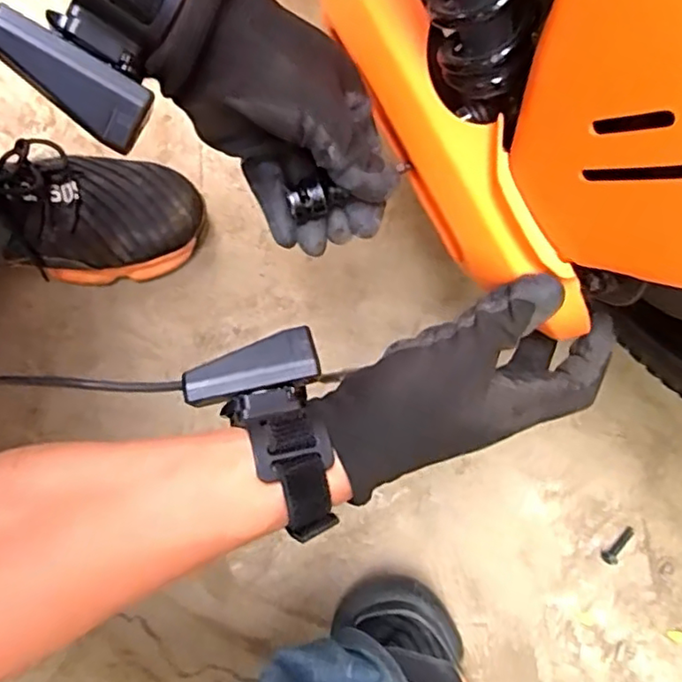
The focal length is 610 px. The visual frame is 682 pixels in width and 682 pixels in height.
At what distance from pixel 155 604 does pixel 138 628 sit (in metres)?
0.022

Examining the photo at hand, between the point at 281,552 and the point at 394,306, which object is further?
the point at 394,306

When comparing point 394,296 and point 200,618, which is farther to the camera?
point 394,296

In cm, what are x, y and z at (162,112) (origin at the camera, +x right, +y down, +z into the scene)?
(-16.3, -20.9, 55.7)

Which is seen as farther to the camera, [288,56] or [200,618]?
[200,618]

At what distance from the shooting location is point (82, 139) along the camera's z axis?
55.8 cm

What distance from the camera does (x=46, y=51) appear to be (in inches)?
10.18

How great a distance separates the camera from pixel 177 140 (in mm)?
551

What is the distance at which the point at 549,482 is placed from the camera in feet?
1.595

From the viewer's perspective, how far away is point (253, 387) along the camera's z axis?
30.4 cm

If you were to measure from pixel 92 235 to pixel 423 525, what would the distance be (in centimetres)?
33.9

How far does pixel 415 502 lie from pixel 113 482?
11.04 inches

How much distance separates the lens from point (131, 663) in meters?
0.452

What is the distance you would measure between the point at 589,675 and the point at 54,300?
520mm

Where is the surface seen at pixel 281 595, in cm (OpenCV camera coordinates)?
(-4.5, 19.4, 46.3)

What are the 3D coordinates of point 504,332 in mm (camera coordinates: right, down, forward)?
(79, -4, 291)

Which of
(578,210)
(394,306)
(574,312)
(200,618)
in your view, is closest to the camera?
(578,210)

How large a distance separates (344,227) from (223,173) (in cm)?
24.3

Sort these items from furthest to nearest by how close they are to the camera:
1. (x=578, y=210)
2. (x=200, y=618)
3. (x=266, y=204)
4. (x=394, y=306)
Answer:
(x=394, y=306) > (x=200, y=618) > (x=266, y=204) > (x=578, y=210)

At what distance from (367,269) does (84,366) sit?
25.1 centimetres

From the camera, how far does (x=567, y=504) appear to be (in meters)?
0.485

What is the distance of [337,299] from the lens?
0.525 m

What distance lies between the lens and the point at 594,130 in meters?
0.227
